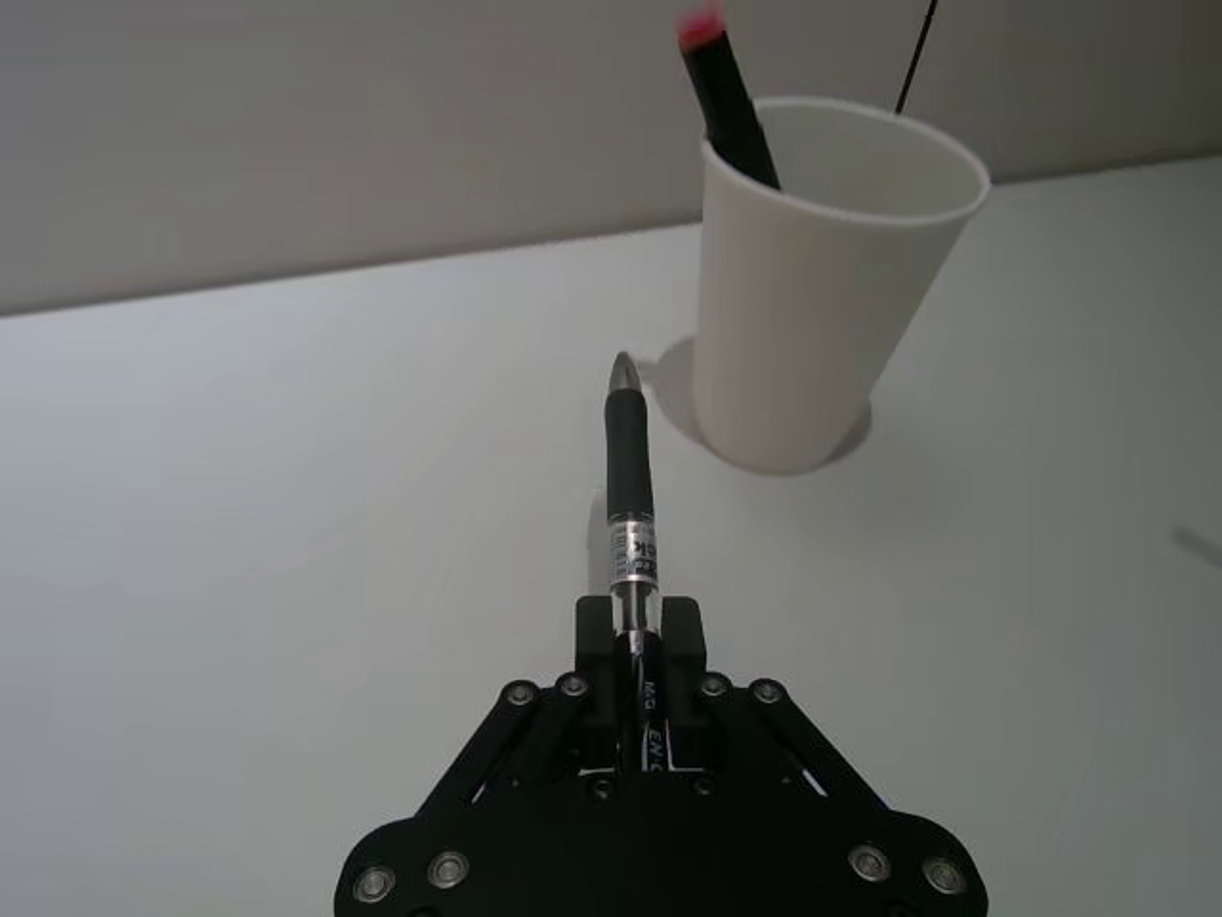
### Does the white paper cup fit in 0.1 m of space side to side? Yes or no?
yes

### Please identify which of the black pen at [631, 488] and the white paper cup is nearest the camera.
the black pen

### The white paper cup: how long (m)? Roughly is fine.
0.13 m

